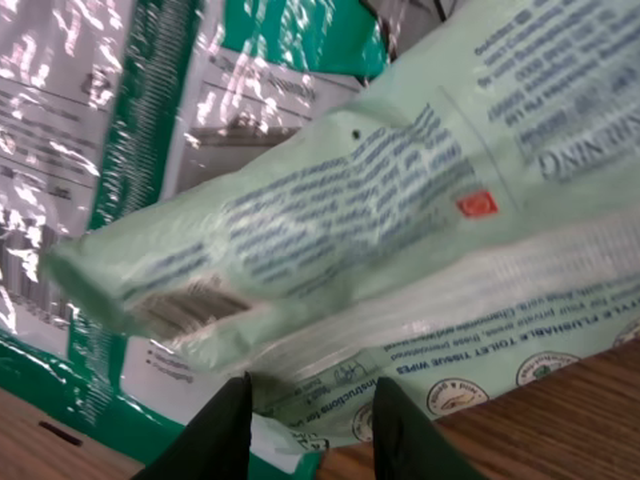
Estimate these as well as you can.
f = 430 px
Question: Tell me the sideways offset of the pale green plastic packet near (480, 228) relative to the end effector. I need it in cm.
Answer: Something like 3 centimetres to the right.

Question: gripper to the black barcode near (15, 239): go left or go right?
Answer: Left, I think.

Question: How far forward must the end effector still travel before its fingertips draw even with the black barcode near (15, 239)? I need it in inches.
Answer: 2 inches ahead.

